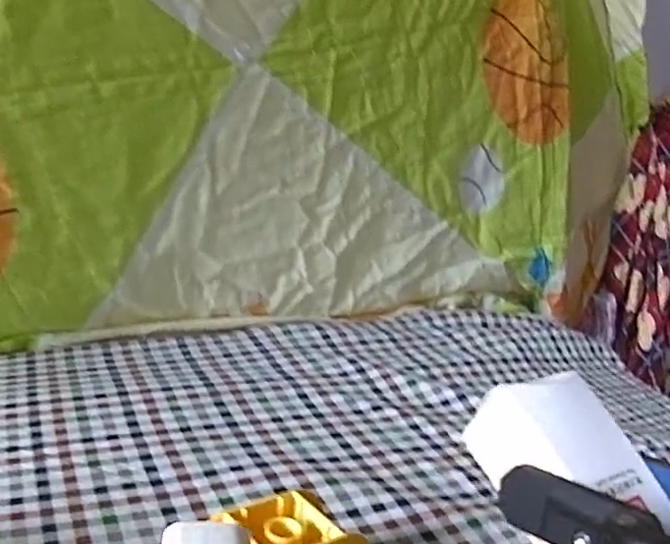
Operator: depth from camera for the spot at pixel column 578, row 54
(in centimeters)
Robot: 63.0 centimeters or so.
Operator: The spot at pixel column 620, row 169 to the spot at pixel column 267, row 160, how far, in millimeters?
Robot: That's roughly 530 millimeters.
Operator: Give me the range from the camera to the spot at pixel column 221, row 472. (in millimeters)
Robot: 283 millimeters.
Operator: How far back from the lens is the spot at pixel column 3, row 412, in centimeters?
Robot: About 30.5 centimeters.
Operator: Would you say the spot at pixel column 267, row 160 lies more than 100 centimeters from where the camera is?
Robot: Nope.
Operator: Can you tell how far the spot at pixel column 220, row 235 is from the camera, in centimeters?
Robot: Approximately 44.1 centimeters.
